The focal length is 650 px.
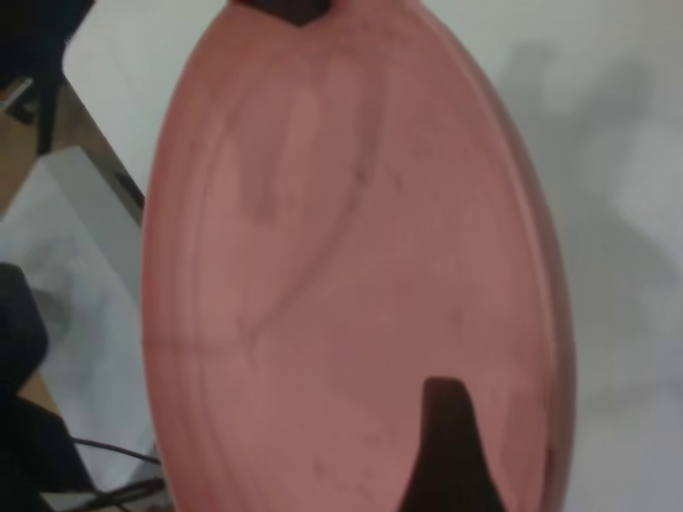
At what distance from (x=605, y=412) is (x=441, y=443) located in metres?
0.27

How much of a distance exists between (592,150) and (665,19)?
8.3 centimetres

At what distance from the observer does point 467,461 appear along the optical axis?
0.09 m

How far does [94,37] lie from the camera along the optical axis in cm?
72.5

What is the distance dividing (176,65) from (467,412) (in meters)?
0.58

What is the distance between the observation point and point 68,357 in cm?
103.6

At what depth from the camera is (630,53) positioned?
373mm

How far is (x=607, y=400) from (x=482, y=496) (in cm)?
28.1

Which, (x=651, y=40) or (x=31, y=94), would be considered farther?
(x=31, y=94)

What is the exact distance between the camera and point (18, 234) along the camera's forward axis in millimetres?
1197

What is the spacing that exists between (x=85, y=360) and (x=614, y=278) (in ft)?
2.84

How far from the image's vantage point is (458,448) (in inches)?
3.81

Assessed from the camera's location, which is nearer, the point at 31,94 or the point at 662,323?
the point at 662,323

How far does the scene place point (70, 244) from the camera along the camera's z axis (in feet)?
3.63

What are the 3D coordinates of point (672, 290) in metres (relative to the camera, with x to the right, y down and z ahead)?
(0.170, 0.015, 0.330)

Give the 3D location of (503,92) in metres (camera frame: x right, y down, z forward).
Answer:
(0.106, -0.108, 0.415)

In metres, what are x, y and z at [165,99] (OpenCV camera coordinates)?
(-0.162, -0.154, 0.622)

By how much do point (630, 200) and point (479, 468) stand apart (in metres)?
0.30

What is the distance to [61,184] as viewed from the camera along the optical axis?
3.808 feet

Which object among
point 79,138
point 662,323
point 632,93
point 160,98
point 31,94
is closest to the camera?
point 662,323

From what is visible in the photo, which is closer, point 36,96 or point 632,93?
point 632,93

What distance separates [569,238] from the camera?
36.7 cm

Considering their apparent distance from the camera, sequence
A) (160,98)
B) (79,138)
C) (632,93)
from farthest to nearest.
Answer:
(79,138) > (160,98) > (632,93)
